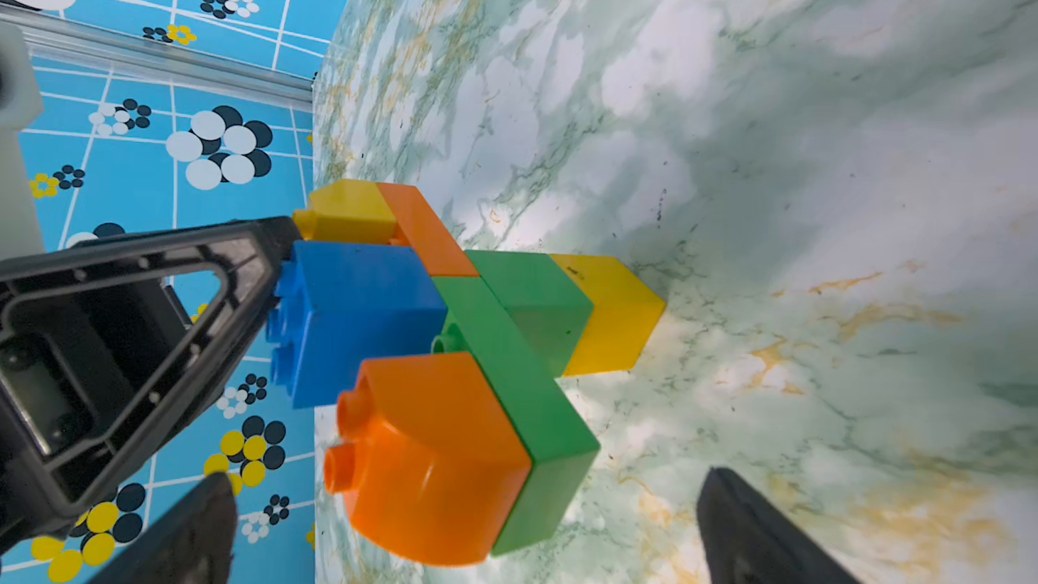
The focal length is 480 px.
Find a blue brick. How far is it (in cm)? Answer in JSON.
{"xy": [359, 308], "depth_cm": 12.0}
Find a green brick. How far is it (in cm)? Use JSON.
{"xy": [482, 332], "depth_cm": 12.6}
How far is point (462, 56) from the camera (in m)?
0.337
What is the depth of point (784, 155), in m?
0.154
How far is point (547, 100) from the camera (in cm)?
25.6
